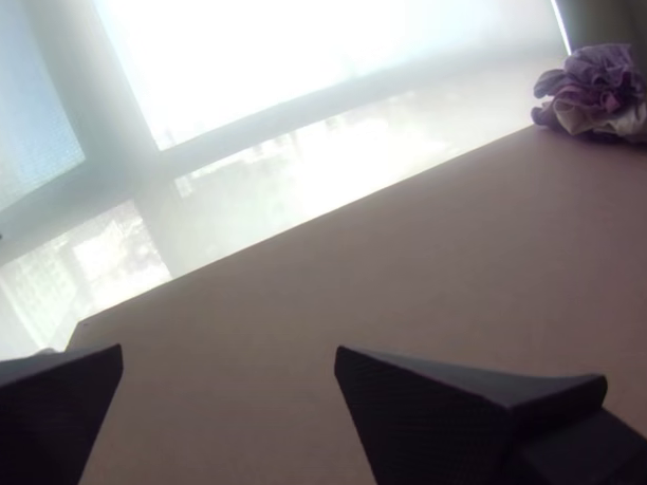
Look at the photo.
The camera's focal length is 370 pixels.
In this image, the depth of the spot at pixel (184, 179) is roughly 63.4 cm.
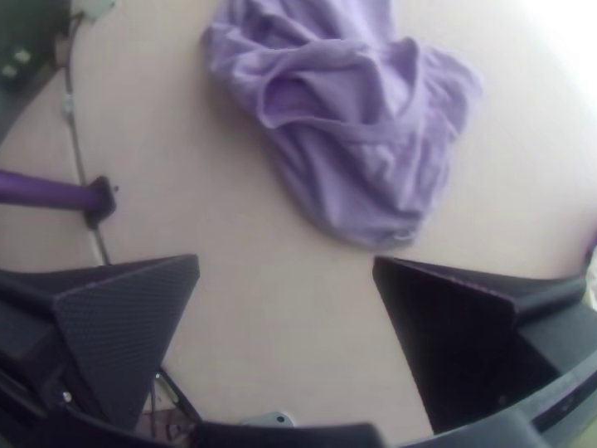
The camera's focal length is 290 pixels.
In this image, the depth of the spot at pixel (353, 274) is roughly 24.7 cm.
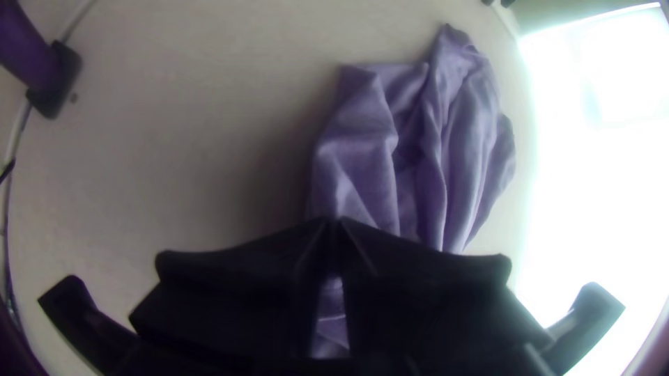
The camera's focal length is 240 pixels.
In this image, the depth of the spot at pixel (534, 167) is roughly 40.2 cm.
